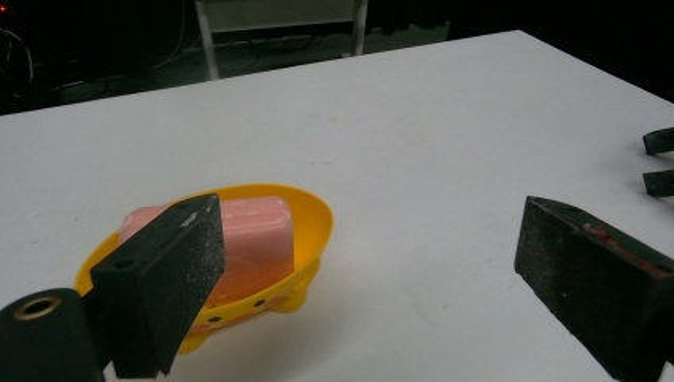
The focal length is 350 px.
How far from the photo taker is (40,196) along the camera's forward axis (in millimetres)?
258

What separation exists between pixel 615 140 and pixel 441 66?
0.718ft

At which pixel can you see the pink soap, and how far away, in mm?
[255, 231], 160 mm

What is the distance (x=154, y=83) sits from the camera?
4.515ft

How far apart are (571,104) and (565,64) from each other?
0.13m

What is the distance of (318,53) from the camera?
1750mm

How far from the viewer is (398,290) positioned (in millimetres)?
226

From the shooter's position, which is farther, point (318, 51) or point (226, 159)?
point (318, 51)

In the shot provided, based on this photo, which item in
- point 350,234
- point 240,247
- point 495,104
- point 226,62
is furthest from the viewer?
point 226,62

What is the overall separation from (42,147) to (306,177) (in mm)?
230

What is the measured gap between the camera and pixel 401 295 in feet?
0.73

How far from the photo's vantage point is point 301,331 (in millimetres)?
202

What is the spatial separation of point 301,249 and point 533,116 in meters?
0.33

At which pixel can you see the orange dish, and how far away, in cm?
(318, 231), 19.9 cm

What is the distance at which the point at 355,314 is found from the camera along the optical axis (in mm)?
212

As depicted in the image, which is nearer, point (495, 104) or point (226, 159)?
point (226, 159)

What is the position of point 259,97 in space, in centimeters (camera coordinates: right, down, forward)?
(-8.2, -10.0, 37.3)

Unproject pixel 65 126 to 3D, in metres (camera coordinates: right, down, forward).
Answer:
(-0.250, -0.059, 0.317)

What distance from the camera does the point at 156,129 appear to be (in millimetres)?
323
